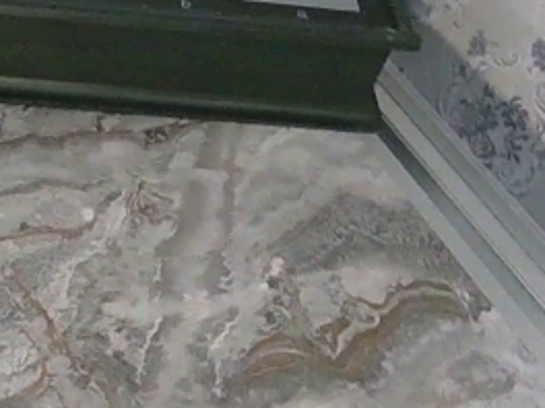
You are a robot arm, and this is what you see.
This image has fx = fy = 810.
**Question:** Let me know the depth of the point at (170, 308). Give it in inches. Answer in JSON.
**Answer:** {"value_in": 10}

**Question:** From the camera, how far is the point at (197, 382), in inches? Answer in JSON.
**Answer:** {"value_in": 9}

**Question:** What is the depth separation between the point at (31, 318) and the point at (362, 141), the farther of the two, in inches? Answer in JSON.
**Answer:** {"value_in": 3}

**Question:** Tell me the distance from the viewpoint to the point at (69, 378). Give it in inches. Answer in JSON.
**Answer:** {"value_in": 9}

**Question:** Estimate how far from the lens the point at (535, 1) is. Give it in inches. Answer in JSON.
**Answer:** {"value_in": 13}

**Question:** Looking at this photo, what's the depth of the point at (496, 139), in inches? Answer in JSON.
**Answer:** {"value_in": 15}

